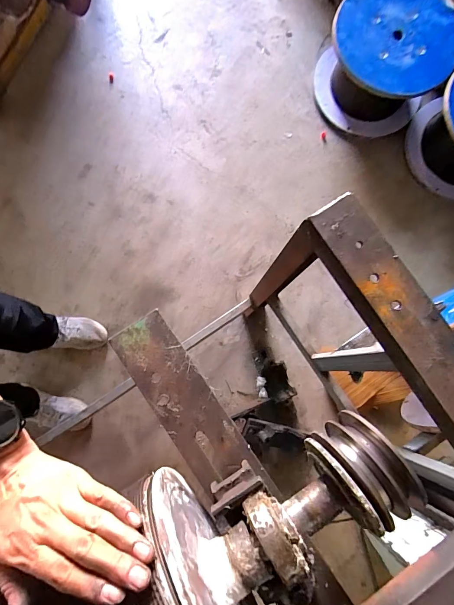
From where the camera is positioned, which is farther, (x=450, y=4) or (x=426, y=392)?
(x=450, y=4)

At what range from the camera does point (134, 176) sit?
122.9 cm

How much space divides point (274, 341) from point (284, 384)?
0.161 metres

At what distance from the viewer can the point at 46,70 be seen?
1247 mm

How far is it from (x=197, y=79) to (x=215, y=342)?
1042 millimetres

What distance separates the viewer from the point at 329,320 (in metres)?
1.179

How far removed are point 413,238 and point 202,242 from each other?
2.521ft

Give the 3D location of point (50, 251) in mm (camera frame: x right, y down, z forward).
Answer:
(-630, -175, 1155)

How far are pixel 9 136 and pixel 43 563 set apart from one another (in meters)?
1.412

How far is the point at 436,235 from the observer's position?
1.264 metres

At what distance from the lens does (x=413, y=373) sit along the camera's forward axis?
1.531 feet

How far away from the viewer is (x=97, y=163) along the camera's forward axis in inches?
48.97

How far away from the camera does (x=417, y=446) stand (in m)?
0.781

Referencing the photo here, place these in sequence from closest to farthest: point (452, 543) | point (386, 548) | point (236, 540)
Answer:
point (236, 540) → point (452, 543) → point (386, 548)

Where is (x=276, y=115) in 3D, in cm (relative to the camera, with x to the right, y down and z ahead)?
(18.3, -69.8, 133.1)

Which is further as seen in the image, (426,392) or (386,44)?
(386,44)

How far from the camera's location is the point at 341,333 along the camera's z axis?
1145mm

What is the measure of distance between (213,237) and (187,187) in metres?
0.209

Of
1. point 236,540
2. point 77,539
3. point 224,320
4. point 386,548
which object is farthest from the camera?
point 224,320

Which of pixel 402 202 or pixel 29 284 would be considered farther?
pixel 402 202

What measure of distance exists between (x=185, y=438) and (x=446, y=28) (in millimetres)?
1515

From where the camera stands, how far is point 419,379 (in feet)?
1.524

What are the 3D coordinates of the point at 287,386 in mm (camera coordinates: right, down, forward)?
(202, 289, 1089)
